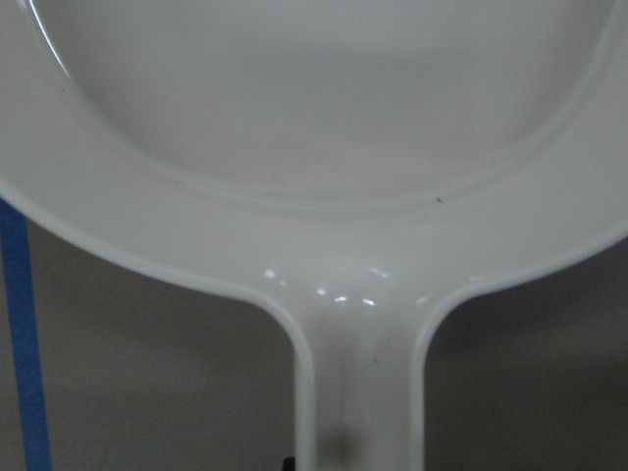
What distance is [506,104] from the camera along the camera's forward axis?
165 mm

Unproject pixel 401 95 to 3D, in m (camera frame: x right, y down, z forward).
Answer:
(0.031, -0.051, 0.163)

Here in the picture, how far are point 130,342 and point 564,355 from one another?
17.4 cm

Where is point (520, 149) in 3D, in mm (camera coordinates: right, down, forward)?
(74, -32, 164)

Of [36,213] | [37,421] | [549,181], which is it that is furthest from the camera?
[37,421]

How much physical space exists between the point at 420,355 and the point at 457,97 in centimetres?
9.3

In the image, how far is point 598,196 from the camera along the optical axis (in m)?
0.14

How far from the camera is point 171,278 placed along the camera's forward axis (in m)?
0.13

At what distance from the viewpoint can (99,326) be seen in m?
0.17

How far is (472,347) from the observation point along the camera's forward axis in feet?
0.60

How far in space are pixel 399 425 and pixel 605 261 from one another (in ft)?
0.37

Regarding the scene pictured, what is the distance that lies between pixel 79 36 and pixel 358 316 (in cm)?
13.2

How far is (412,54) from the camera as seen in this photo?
162 millimetres

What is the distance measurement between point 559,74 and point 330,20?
8.5 cm

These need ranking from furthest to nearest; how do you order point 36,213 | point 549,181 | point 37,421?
1. point 37,421
2. point 549,181
3. point 36,213

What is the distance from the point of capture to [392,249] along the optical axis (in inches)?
5.73

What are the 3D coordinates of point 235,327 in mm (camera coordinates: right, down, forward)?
(-31, 35, 177)

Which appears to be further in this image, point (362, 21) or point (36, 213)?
point (362, 21)

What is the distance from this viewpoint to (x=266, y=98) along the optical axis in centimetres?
16.2

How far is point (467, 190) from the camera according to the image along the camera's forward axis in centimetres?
16.1

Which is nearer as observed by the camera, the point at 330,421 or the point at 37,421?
the point at 330,421

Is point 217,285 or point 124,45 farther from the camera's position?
point 124,45

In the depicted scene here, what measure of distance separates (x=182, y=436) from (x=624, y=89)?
206 millimetres
